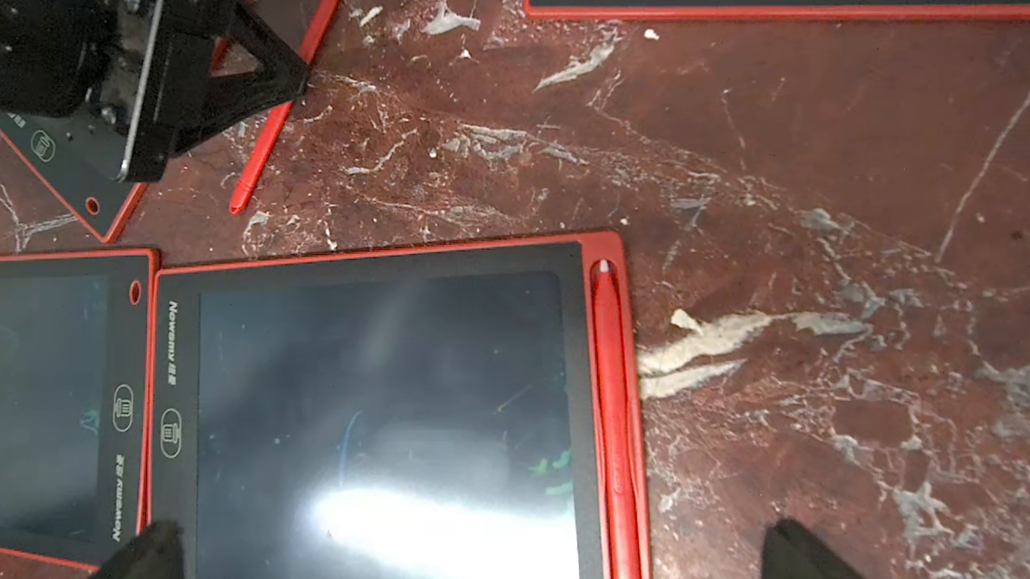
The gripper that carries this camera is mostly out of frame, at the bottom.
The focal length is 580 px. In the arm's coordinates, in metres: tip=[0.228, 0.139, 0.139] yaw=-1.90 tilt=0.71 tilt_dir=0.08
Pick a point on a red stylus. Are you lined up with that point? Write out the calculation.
Red stylus: at (606, 282)
Spot straight below the gripper: (582, 429)
Error right in the picture ≈ 0.009 m
Error up in the picture ≈ 0.050 m
Picture right, in the arm's axes = (cos(yaw), sin(yaw)) = (cos(-1.90), sin(-1.90)) = (-0.323, -0.946)
Picture up, in the arm's axes = (-sin(yaw), cos(yaw)) = (0.946, -0.323)
Move = error right * picture right + error up * picture up = 0.009 * (-0.323, -0.946) + 0.050 * (0.946, -0.323) = (0.044, -0.025) m
Goal = tip + move = (0.228, 0.139) + (0.044, -0.025) = (0.272, 0.114) m
Length of the move = sqrt(0.044^2 + (-0.025)^2) = 0.051 m
Lined up (within 0.02 m)? 0.051 >= 0.02, so no
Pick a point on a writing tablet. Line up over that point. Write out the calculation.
Writing tablet: at (7, 379)
Spot straight below the gripper: (582, 429)
Error right in the picture ≈ -0.308 m
Error up in the picture ≈ 0.007 m
Picture right, in the arm's axes = (cos(yaw), sin(yaw)) = (cos(-1.90), sin(-1.90)) = (-0.323, -0.946)
Picture up, in the arm's axes = (-sin(yaw), cos(yaw)) = (0.946, -0.323)
Move = error right * picture right + error up * picture up = -0.308 * (-0.323, -0.946) + 0.007 * (0.946, -0.323) = (0.106, 0.289) m
Goal = tip + move = (0.228, 0.139) + (0.106, 0.289) = (0.334, 0.428) m
Length of the move = sqrt(0.106^2 + 0.289^2) = 0.308 m
Lined up before moving (within 0.02 m)? 0.308 >= 0.02, so no
